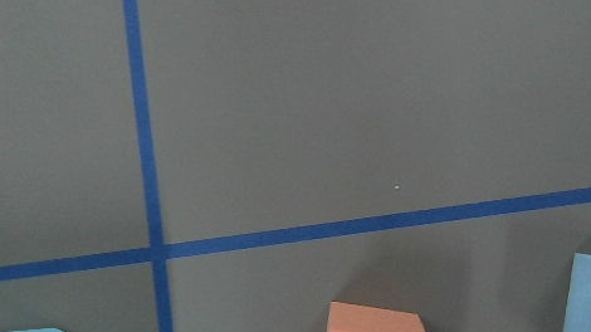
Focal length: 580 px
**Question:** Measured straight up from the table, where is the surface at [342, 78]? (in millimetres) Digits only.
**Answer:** 0

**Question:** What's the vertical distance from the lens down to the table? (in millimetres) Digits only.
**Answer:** 412

